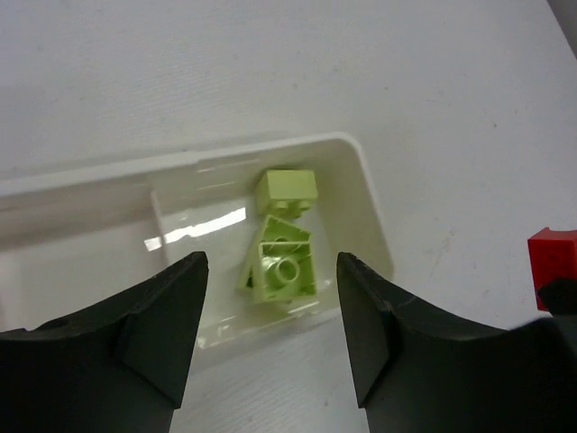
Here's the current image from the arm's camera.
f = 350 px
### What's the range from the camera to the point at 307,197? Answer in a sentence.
Measured from the camera, the point at 307,197 is 0.222 m away.

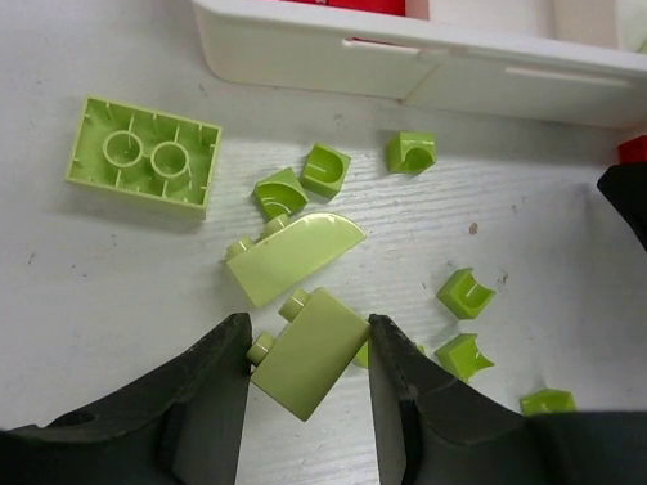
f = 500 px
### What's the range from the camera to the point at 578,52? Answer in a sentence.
Measured from the camera, the point at 578,52 is 0.177 m away.

